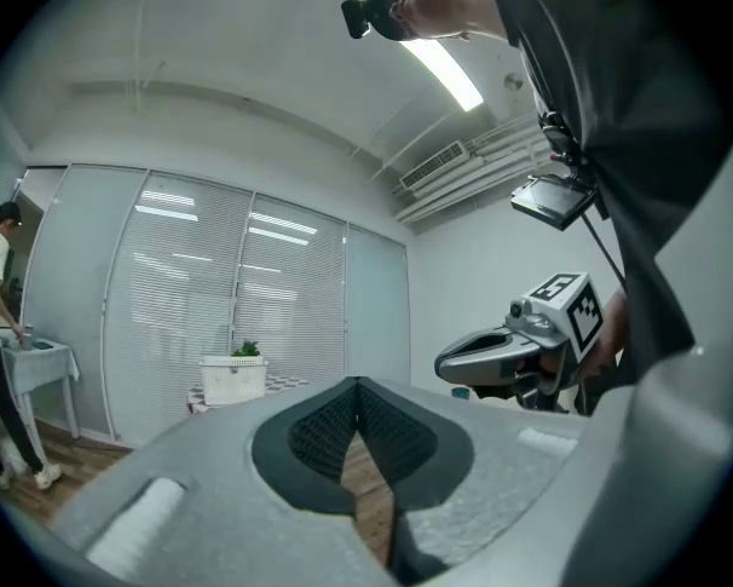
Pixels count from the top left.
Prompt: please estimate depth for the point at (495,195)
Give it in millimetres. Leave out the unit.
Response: 2065

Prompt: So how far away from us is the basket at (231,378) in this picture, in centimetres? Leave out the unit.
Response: 73.6

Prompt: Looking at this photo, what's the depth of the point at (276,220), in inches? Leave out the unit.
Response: 64.3

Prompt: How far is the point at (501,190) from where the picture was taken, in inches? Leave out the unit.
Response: 78.8

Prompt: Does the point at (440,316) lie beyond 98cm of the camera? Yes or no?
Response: Yes.

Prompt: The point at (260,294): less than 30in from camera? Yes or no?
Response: No.

